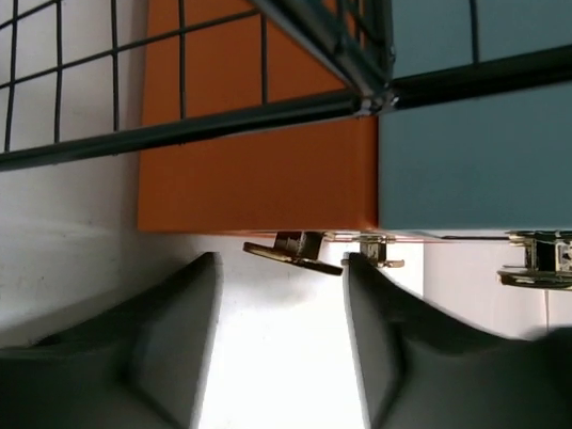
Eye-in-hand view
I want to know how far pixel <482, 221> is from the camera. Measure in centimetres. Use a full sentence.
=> From the lens, pixel <482, 221> is about 7.8 centimetres away.
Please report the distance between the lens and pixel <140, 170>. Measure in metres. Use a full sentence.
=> The distance from the camera to pixel <140, 170> is 0.123 metres.
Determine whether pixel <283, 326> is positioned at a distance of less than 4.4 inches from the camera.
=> No.
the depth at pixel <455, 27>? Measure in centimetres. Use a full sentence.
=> Looking through the camera, pixel <455, 27> is about 8.3 centimetres away.
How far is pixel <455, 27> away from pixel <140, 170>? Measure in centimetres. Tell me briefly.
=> Straight-line distance, pixel <455, 27> to pixel <140, 170>: 9.0 centimetres.
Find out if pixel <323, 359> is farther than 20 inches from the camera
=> No.
